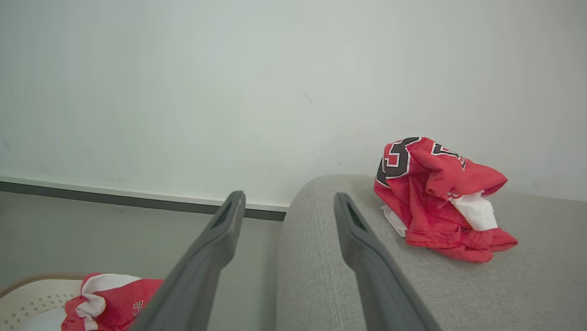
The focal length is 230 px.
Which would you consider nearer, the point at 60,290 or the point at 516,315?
the point at 516,315

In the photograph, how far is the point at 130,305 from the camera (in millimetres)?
361

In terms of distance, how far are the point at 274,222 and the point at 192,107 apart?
0.45 meters

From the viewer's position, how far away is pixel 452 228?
0.845 ft

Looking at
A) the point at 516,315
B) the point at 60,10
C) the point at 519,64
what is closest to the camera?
the point at 516,315

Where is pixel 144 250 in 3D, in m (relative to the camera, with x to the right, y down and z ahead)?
(-0.426, 0.241, 0.610)

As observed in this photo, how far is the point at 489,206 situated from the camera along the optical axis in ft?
0.83

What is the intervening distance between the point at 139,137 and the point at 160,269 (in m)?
0.38

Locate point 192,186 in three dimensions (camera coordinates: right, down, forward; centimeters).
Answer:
(-33.4, 7.0, 72.8)

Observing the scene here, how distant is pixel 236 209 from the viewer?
0.09 m

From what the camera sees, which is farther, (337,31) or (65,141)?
(65,141)

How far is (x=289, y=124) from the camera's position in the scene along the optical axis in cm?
64.7

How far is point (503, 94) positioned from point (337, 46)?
1.612 ft

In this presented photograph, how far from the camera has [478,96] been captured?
2.040 ft

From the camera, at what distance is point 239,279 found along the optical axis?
0.58 m

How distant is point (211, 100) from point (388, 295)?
0.64 m

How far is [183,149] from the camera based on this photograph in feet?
2.19

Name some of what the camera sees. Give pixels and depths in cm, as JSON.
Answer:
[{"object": "seat", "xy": [320, 258], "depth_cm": 28.8}, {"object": "clothing", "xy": [436, 197], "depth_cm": 27.0}]
